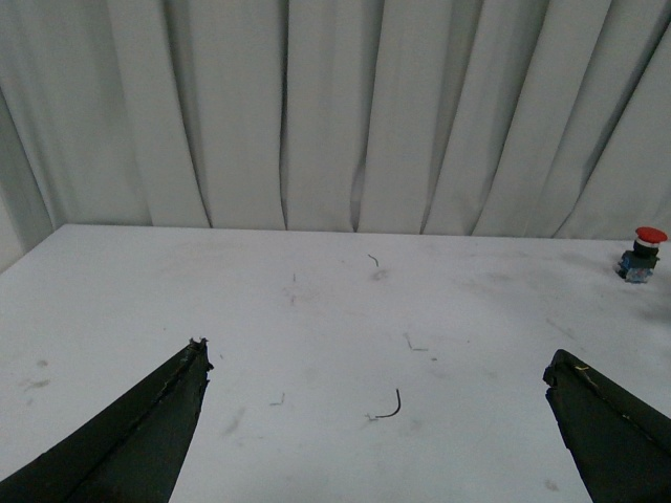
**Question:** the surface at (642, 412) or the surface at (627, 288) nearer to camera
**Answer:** The surface at (642, 412).

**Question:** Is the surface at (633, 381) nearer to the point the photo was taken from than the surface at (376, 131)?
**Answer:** Yes.

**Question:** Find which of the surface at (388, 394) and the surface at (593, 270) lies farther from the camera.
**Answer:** The surface at (593, 270).

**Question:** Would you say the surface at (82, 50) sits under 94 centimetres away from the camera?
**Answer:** Yes.

